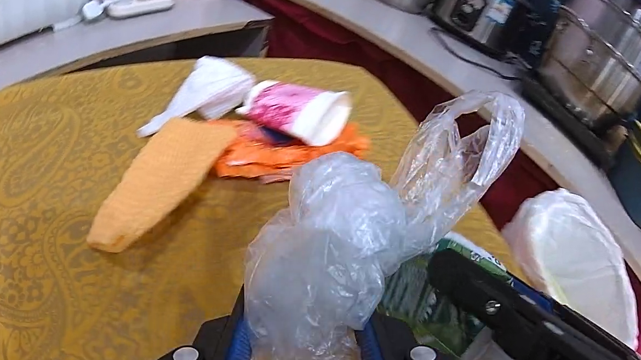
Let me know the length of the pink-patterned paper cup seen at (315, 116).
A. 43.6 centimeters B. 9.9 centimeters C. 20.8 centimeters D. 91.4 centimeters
B
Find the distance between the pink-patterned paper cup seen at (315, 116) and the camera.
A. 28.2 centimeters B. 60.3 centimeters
A
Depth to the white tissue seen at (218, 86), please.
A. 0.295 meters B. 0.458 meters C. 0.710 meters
A
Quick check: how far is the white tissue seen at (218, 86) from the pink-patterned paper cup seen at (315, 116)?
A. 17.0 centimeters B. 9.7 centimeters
B
